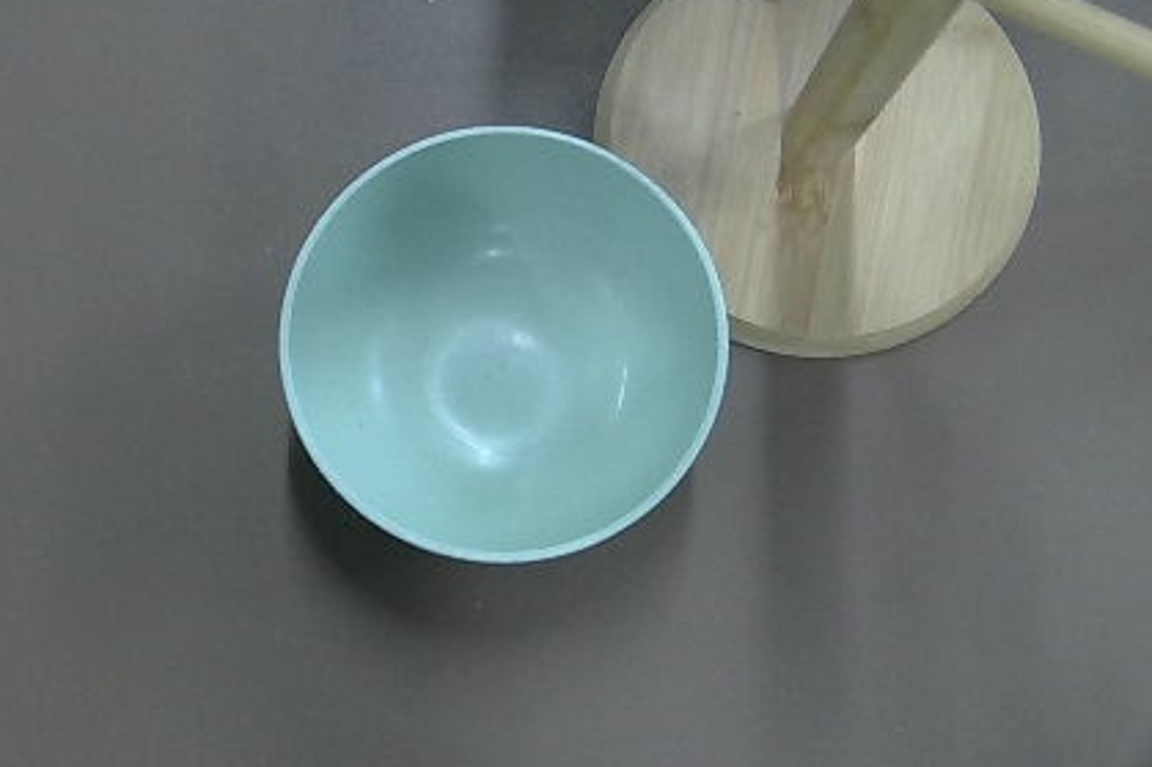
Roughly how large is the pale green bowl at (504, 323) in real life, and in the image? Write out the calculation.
True size ≈ 13.5 cm
Edges: (281, 343), (727, 343)
Size in pixels = 727 - 281 = 446 px
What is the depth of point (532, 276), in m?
0.431
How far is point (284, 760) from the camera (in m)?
0.420
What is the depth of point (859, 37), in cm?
34.4
